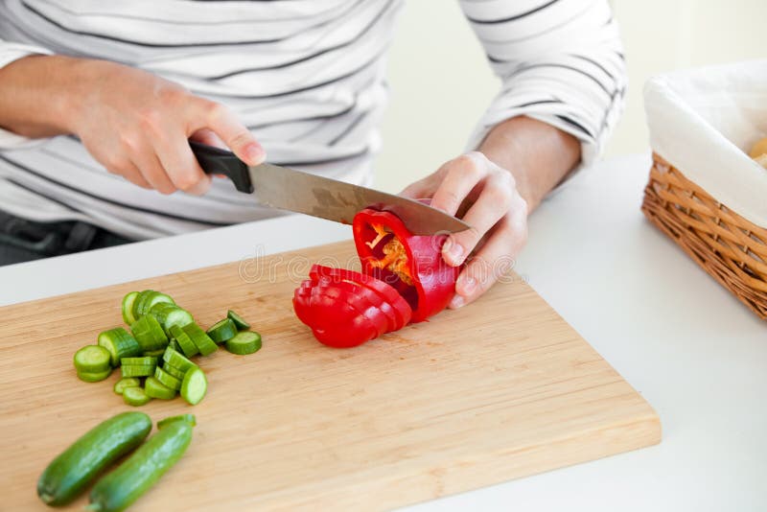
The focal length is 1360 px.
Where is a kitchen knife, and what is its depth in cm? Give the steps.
Pixel: (319, 193)
Edges: (197, 158), (467, 227)
Span in pixels = sqrt((467 - 197)^2 + (227 - 158)^2) = 279 px
Real span: about 25.8 cm
Distance from the camera = focal length * real span / span in pixels = 1360 * 25.8 / 279 = 125.8 cm
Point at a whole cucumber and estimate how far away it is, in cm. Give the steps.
Pixel: (91, 456)
Edges: (40, 497), (145, 414)
Span in pixels = sqrt((145 - 40)^2 + (497 - 414)^2) = 134 px
Real span: about 10.2 cm
Distance from the camera = focal length * real span / span in pixels = 1360 * 10.2 / 134 = 103.5 cm
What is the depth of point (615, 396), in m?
1.122
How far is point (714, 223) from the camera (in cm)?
128.5
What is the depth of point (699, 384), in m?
1.164
